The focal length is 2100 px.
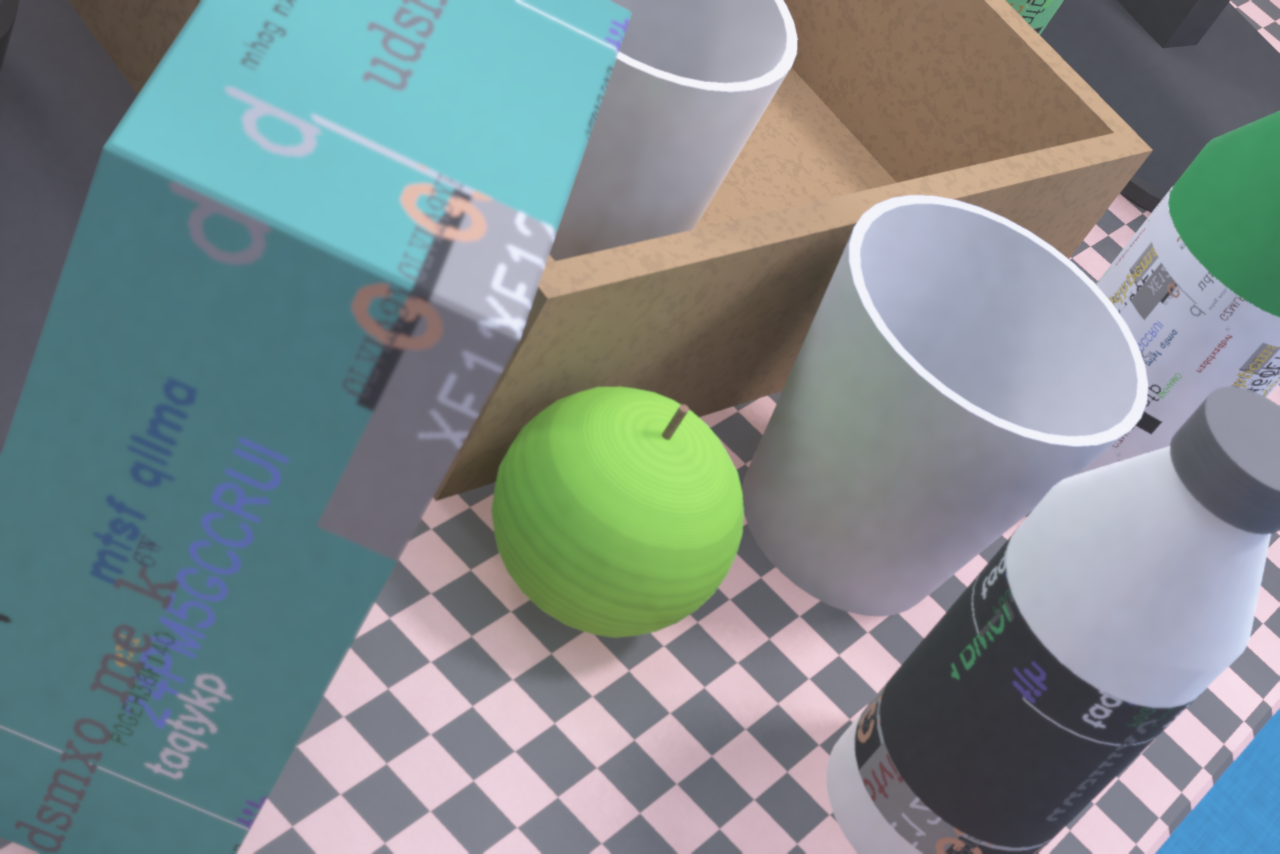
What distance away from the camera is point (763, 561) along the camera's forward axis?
0.571m

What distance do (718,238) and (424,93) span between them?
0.194 m

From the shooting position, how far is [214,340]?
0.325 meters

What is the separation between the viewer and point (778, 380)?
616 mm

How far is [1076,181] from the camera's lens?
641 mm

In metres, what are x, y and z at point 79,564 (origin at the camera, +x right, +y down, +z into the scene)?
(-0.097, 0.024, 0.364)

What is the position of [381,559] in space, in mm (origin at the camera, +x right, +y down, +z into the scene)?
(-43, 22, 350)

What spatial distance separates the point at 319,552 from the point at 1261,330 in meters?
0.324

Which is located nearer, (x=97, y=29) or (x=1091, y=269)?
(x=97, y=29)

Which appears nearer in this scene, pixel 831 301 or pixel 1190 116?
pixel 831 301

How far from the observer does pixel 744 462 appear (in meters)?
0.596

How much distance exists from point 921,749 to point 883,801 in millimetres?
20

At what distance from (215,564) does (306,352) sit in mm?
53

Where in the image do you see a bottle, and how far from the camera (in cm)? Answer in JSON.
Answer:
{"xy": [1070, 646], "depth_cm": 45.5}

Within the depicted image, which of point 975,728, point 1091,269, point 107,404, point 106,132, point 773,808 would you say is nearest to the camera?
point 107,404

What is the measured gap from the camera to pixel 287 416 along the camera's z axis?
333mm

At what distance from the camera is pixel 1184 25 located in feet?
2.830

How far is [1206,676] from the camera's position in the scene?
0.457 meters
